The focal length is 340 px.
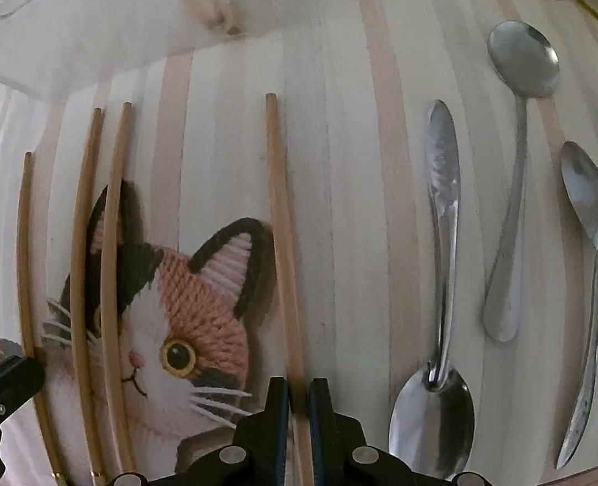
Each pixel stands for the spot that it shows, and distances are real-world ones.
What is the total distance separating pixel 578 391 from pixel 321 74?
185 millimetres

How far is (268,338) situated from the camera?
0.123 m

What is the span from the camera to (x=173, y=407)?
12.2cm

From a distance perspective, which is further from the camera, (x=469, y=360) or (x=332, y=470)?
(x=469, y=360)

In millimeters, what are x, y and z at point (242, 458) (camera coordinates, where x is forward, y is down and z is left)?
(64, 47, 13)

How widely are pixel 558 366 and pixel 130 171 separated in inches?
8.25

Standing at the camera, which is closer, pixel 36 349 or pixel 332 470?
pixel 332 470

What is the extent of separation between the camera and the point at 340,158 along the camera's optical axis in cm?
13.0

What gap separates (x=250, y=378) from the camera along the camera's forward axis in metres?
0.122

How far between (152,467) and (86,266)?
9.8 cm

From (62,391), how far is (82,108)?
0.149m

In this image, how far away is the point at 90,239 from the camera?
0.137 m

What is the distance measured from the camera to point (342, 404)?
0.383 ft

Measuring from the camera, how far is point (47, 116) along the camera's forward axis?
0.498ft

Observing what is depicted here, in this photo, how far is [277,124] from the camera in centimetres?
13.5

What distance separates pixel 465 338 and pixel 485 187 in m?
0.062

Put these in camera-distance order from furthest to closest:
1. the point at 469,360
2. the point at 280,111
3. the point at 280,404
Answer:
1. the point at 280,111
2. the point at 469,360
3. the point at 280,404

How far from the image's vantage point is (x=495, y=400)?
0.111 metres

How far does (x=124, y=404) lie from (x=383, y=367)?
11.3cm

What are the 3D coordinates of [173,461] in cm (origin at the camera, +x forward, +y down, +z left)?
(11.9, 9.3, 5.6)

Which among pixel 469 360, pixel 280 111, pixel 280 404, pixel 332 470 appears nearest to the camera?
pixel 332 470

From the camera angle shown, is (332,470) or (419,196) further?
(419,196)

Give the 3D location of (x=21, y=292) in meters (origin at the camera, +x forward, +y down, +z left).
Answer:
(0.136, 0.019, 0.148)
